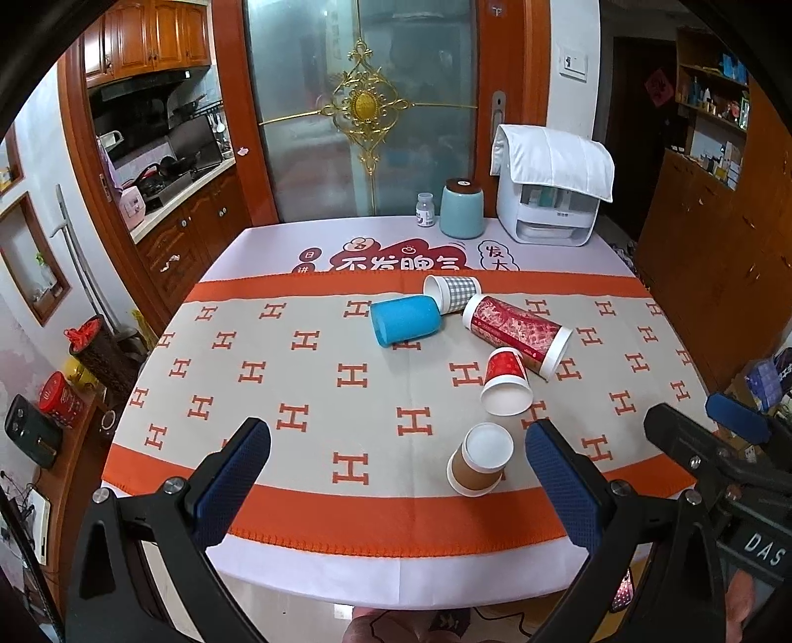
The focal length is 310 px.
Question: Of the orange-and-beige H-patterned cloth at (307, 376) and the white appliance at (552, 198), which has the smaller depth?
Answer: the orange-and-beige H-patterned cloth

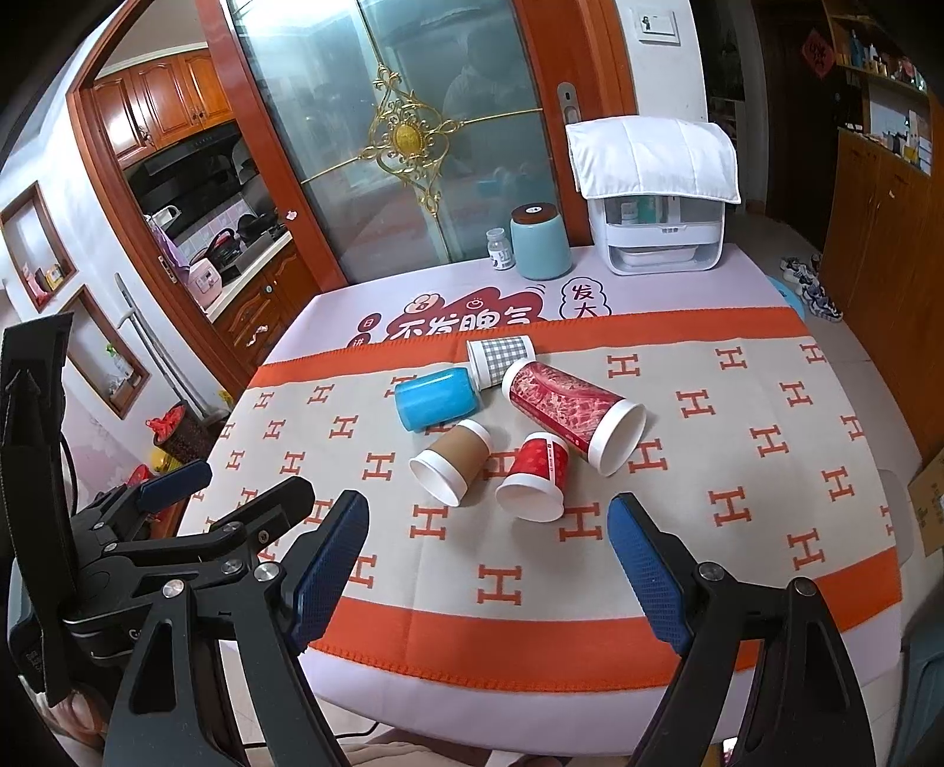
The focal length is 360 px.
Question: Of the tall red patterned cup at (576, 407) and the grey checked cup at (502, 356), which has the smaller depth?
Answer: the tall red patterned cup

